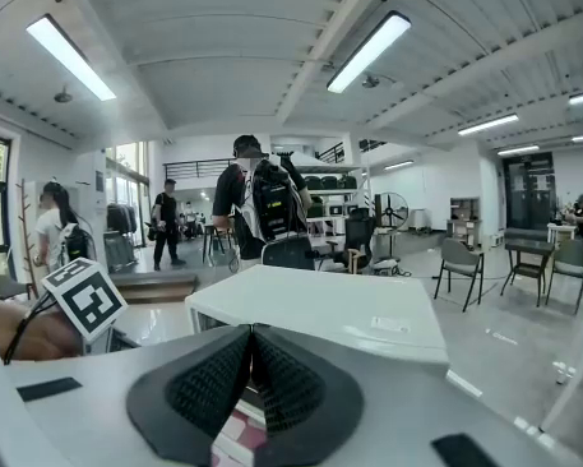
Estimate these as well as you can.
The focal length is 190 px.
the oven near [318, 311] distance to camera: 1.0 ft
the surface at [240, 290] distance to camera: 1.2 ft
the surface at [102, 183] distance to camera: 9.0 ft
